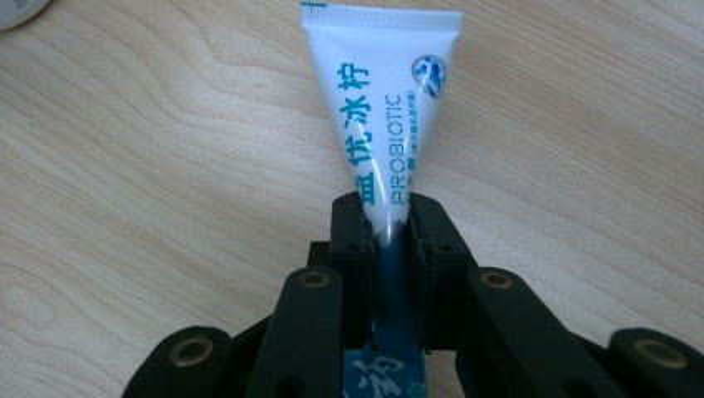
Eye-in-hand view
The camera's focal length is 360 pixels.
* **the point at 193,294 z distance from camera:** 13.3 cm
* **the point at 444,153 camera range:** 13.4 cm
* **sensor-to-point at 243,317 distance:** 13.1 cm
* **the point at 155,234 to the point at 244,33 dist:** 8.7 cm
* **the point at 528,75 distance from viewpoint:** 13.6 cm
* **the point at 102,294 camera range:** 13.5 cm
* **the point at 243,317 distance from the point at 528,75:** 13.9 cm
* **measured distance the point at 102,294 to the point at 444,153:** 13.9 cm
